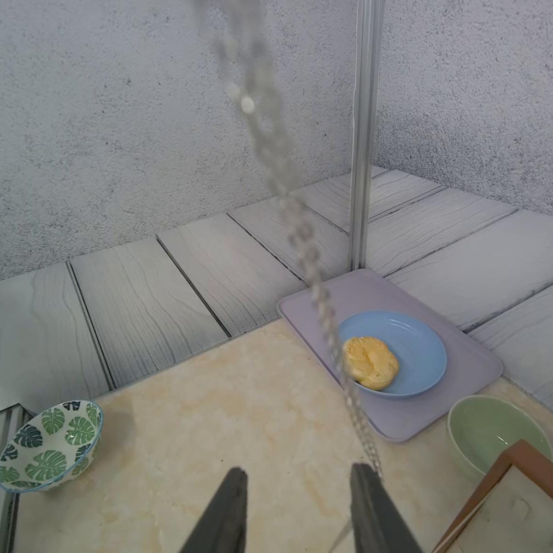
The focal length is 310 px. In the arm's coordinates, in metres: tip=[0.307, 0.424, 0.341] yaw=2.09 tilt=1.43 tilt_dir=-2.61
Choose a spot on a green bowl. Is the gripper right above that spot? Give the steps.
Green bowl: pixel (486, 430)
Going straight down, the gripper lands: below the picture
Gap right in the picture ~ 0.240 m
Gap up in the picture ~ 0.199 m
Picture right, in the arm's axes = (cos(yaw), sin(yaw)) = (cos(2.09), sin(2.09)) = (-0.496, 0.868)
Picture up, in the arm's axes = (-sin(yaw), cos(yaw)) = (-0.868, -0.496)
Move = gap right * picture right + gap up * picture up = 0.240 * (-0.496, 0.868) + 0.199 * (-0.868, -0.496) = (-0.292, 0.110) m
Target = tip + move = (0.307, 0.424) + (-0.292, 0.110) = (0.015, 0.534) m
Length of the move = sqrt((-0.292)**2 + 0.110**2) = 0.312 m
Lined up (within 0.02 m)? 0.312 >= 0.02, so no
